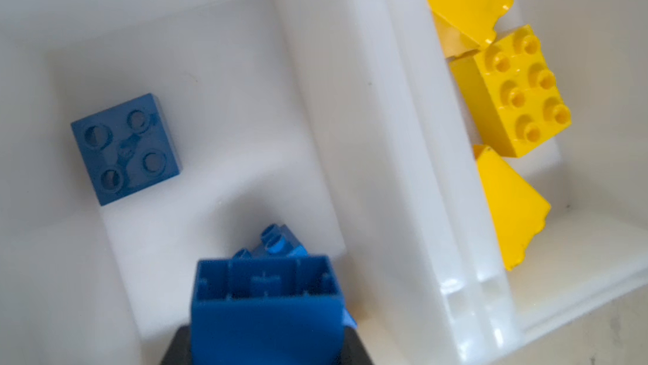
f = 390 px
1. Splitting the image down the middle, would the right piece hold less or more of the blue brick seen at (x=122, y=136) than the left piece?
less
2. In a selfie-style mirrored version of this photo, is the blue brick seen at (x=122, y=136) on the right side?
yes
